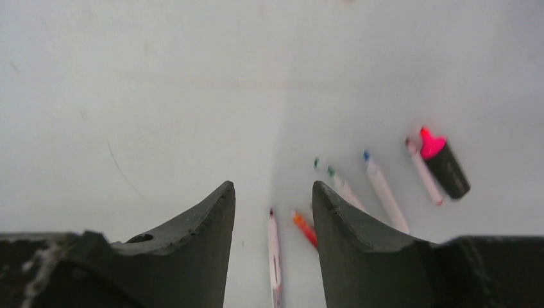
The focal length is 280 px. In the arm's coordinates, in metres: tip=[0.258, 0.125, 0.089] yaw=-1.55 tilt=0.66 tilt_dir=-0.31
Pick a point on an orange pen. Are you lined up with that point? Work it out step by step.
Orange pen: pixel (306, 229)
Going straight down, the gripper lands at: (249, 151)
Error right in the image: about 0.049 m
Error up in the image: about -0.077 m
Image right, in the arm's axes = (cos(yaw), sin(yaw)) = (cos(-1.55), sin(-1.55)) = (0.021, -1.000)
Image up, in the arm's axes = (-sin(yaw), cos(yaw)) = (1.000, 0.021)
Move = error right * image right + error up * image up = 0.049 * (0.021, -1.000) + (-0.077) * (1.000, 0.021) = (-0.076, -0.051) m
New position = tip + move = (0.258, 0.125) + (-0.076, -0.051) = (0.182, 0.074) m
Distance to move = sqrt((-0.076)^2 + (-0.051)^2) = 0.092 m
Lined up (within 0.02 m)? 0.092 >= 0.02, so no
